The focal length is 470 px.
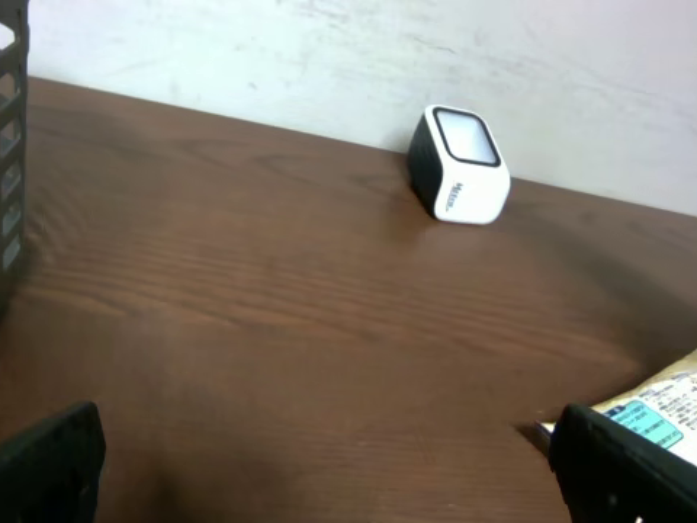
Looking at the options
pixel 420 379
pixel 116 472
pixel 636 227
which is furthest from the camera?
pixel 636 227

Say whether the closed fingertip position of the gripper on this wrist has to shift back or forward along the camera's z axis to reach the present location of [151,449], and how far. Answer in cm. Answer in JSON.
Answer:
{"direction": "forward", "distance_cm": 14.0}

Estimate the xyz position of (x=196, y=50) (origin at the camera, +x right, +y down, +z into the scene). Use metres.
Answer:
(-0.170, -0.236, 0.517)

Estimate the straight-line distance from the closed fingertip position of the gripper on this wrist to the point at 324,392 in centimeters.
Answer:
20.7

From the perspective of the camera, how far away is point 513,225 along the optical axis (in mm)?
565

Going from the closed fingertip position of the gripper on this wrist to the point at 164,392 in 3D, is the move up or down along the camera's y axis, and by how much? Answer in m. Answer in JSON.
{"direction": "down", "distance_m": 0.041}

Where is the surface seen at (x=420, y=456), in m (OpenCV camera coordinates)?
(0.043, 0.117, 0.282)

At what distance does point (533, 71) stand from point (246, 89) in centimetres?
35.4

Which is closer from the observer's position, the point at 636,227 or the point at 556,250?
the point at 556,250

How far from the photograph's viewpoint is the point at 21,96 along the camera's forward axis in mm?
216

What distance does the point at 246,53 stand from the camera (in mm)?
527

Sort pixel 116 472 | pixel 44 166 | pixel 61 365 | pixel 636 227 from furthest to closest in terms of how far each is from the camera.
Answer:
1. pixel 636 227
2. pixel 44 166
3. pixel 61 365
4. pixel 116 472

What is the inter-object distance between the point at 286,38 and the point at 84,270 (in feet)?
1.153

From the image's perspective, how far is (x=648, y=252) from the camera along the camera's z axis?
62.3 centimetres

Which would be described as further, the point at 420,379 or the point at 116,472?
the point at 420,379

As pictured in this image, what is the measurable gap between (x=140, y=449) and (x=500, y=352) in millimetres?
270

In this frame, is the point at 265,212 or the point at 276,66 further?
the point at 276,66

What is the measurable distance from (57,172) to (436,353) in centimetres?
34.6

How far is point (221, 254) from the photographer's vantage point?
0.367 m

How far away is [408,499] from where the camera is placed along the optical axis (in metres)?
0.259

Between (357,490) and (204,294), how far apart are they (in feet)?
0.543

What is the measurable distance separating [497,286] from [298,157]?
0.844 feet

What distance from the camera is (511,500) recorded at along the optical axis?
27.9 cm

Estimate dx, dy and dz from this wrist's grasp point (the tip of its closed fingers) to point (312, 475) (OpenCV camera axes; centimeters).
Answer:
(-1.3, 8.1, 15.7)

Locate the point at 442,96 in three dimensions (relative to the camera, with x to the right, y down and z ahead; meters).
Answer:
(0.116, -0.206, 0.595)

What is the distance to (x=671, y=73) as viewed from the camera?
2.044ft

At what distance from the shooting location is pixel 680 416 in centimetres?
31.9
